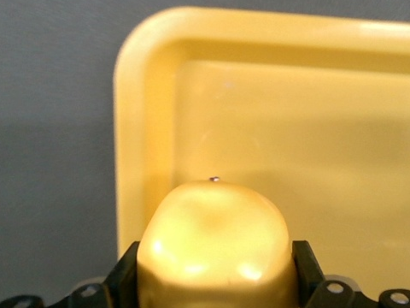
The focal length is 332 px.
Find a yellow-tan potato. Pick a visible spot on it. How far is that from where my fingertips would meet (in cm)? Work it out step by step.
Where the fingertips would meet: at (221, 269), depth ≈ 16.4 cm
Yellow-tan potato: at (214, 243), depth ≈ 13.1 cm
Forward = object depth - fingertip depth = 13.1 - 16.4 = -3.3 cm
Right of the fingertips ≈ -0.1 cm
Down from the fingertips ≈ -2.3 cm
Total distance = √(forward² + right² + down²) = √((-3.3)² + (-0.1)² + (-2.3)²) = 4.0 cm
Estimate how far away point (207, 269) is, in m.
0.125
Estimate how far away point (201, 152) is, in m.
0.197
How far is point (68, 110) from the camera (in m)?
0.197
